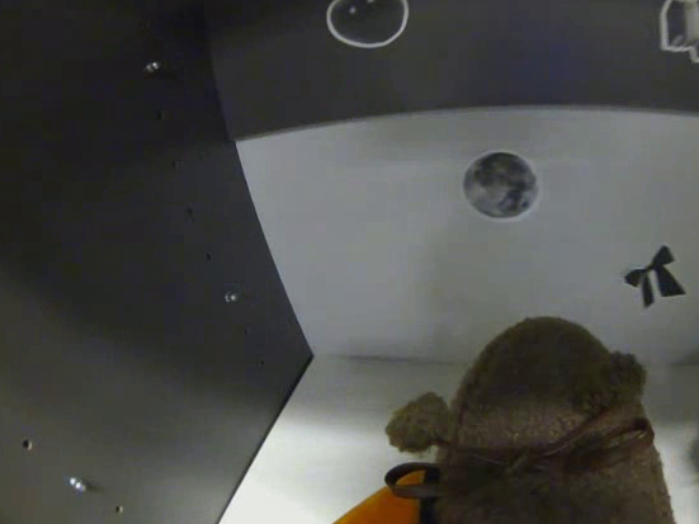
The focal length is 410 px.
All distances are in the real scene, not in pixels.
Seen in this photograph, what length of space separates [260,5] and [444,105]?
117 mm

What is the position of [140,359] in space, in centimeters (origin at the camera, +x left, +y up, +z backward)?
(10.7, -5.2, -17.8)

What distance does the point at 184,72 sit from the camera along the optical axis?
19.2cm

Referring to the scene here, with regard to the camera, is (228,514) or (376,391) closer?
(228,514)

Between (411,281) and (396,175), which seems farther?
(411,281)

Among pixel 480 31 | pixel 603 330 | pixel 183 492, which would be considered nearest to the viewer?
pixel 480 31

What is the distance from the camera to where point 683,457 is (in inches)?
5.91

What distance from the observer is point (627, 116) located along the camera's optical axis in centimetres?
14.1

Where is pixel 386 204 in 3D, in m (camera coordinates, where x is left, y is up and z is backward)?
(-0.019, 0.035, -0.220)

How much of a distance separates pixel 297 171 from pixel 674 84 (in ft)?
0.67

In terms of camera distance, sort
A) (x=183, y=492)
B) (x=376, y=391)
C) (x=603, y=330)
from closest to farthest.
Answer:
(x=183, y=492) → (x=603, y=330) → (x=376, y=391)

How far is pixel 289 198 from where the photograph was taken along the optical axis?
0.24m

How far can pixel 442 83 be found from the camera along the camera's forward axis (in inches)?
6.59

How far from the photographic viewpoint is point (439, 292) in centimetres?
24.4

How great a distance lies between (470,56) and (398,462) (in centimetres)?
25.2

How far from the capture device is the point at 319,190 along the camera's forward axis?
23.1 cm

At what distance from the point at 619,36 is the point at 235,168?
0.23m

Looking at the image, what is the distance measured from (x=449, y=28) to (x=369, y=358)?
10.23 inches

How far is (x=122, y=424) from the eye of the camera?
159 millimetres

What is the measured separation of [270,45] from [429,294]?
7.52 inches

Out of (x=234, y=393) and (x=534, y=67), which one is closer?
(x=534, y=67)

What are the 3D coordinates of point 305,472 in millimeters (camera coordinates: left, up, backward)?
(36, -149, -227)

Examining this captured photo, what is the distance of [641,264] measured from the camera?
7.13 inches
